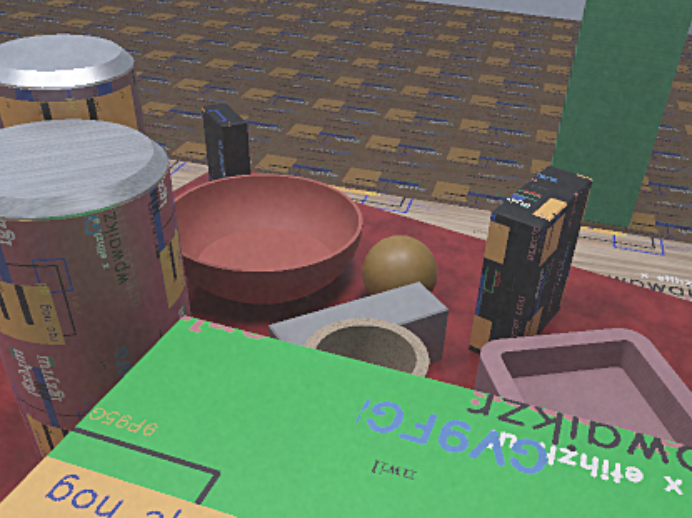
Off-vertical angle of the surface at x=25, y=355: 0°
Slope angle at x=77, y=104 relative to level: 90°
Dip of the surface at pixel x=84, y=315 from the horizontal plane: 90°
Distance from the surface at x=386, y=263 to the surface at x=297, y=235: 9.1 centimetres
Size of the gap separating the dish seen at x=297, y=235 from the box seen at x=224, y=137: 2.6 centimetres
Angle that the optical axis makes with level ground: 32°
